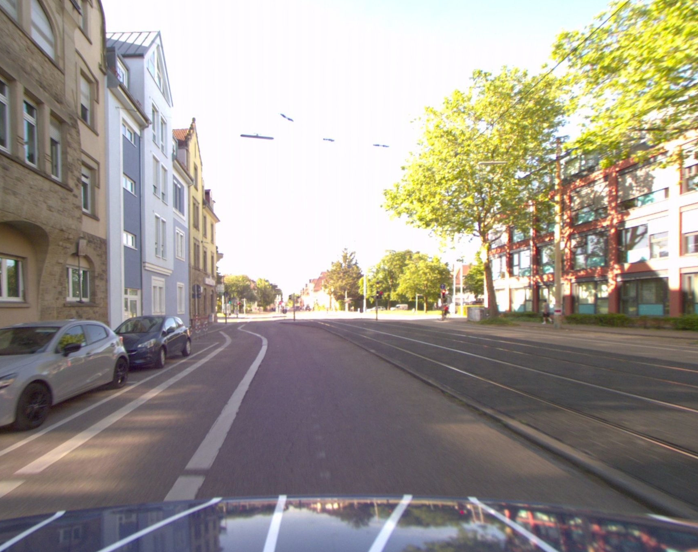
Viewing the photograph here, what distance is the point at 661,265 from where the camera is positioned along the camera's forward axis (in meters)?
24.2

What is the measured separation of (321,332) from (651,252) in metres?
19.5

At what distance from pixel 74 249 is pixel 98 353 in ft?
28.2

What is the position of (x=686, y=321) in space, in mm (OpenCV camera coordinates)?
(15584, 2356, 20769)

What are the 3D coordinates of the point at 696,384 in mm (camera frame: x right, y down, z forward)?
(5914, 1961, 7569)

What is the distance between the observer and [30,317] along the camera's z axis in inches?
371

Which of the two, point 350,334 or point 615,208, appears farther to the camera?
point 615,208

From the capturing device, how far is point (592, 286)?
29.6 m

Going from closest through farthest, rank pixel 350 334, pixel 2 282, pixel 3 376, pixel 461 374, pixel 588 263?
pixel 3 376
pixel 461 374
pixel 2 282
pixel 350 334
pixel 588 263

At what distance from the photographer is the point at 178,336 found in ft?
35.9

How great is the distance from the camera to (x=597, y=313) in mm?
26947

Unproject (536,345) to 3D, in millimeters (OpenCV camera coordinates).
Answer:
(6192, 2469, 13953)

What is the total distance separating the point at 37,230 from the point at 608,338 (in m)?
22.9

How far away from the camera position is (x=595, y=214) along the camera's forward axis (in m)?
29.2

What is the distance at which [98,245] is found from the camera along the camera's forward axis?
45.8ft

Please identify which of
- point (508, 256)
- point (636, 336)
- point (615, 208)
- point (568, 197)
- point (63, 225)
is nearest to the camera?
point (63, 225)

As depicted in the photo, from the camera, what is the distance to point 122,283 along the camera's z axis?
15665mm

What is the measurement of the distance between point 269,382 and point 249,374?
4.01 ft

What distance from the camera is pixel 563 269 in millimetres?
25567

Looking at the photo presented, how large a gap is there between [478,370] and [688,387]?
3205 millimetres

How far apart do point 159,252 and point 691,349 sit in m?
23.6

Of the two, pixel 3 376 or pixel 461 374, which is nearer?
pixel 3 376

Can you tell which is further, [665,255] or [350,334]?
[665,255]
